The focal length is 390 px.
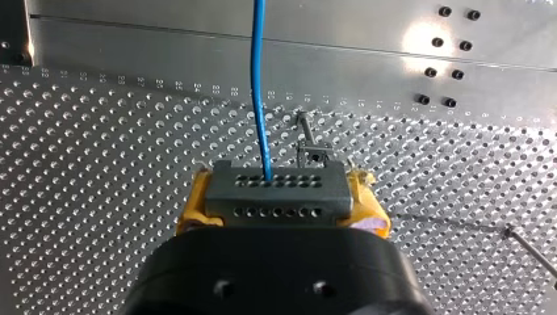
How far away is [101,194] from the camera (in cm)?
50.7

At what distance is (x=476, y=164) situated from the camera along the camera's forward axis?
492 mm

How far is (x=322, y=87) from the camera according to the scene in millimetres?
454

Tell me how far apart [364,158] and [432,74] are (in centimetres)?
12.3

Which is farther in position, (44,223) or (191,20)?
(44,223)

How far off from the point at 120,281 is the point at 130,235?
3.15 inches

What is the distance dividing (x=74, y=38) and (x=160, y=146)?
0.148 meters

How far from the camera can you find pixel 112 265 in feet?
1.809

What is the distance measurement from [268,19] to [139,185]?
25.8cm

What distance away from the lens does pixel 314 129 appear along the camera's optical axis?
0.475 meters

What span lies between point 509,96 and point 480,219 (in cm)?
16.4

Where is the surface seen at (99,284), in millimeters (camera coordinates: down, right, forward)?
(164, -256, 563)

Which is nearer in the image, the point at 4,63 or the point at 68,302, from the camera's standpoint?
the point at 4,63

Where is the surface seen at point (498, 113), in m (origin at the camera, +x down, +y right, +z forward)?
(-0.064, 0.256, 0.466)

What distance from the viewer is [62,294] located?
570mm

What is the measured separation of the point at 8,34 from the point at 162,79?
0.559 ft

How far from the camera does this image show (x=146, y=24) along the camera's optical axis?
1.401 feet

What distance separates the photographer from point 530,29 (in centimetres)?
42.8

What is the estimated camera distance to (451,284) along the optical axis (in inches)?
22.22

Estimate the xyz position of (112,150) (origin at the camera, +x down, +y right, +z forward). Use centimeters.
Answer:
(-2.2, -20.4, 48.3)
